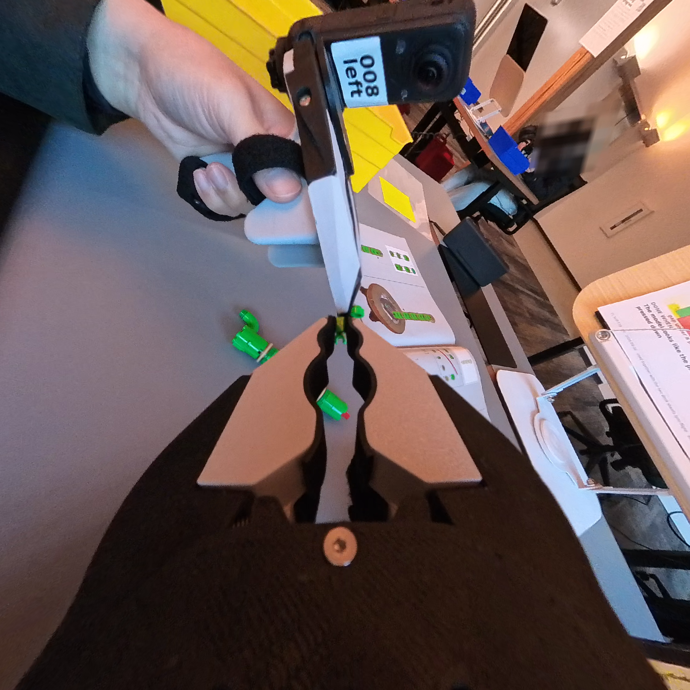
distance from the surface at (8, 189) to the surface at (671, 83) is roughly 811.7 cm
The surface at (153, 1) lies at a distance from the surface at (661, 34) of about 723.2 cm.
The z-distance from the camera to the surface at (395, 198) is 53.3 cm.
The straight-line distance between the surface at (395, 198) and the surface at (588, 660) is 58.8 cm.
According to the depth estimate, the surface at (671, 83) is 462.6 cm from the camera.
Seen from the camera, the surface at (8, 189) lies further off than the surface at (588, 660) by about 12.6 cm.
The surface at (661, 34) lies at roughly 404.5 cm from the camera.
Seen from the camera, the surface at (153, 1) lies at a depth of 20.2 cm.
